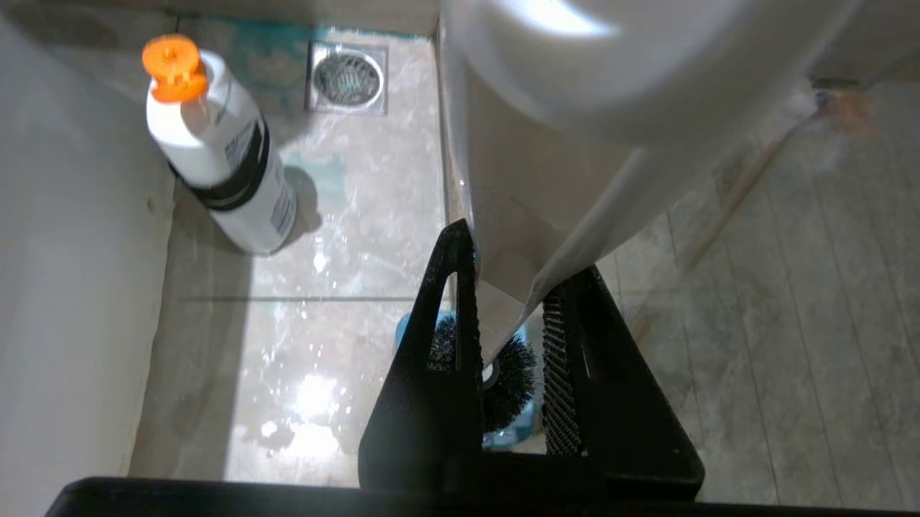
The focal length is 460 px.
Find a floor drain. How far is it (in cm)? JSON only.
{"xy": [349, 65], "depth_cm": 59.7}
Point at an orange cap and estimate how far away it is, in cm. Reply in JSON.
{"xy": [170, 58], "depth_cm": 27.2}
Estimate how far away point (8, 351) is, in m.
0.281
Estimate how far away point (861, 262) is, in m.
0.623
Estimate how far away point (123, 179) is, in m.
0.412
